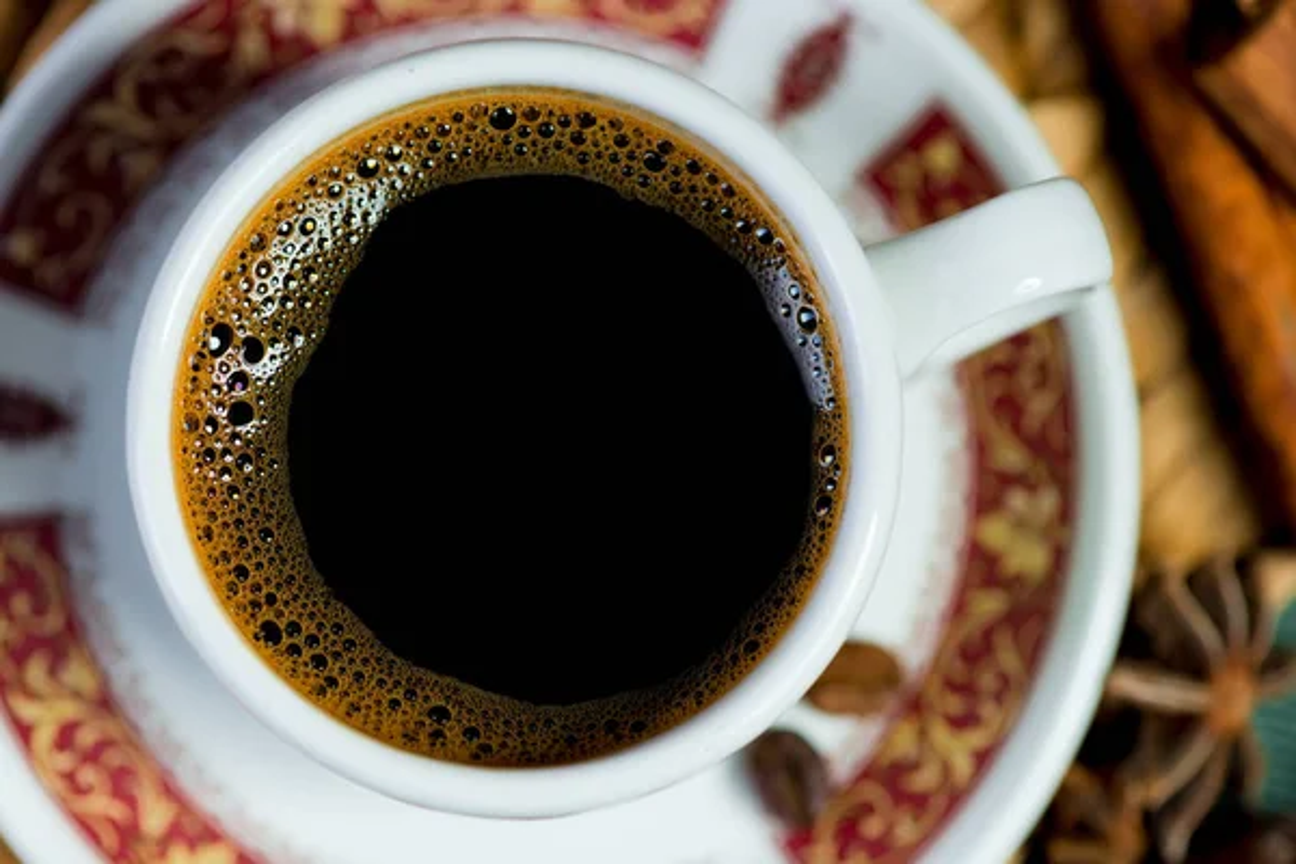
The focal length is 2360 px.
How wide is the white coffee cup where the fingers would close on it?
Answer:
6.1 centimetres
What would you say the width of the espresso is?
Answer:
6.2 centimetres
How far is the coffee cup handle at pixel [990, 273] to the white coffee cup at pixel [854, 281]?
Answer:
1.1 centimetres
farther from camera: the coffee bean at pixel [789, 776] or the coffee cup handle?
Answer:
the coffee bean
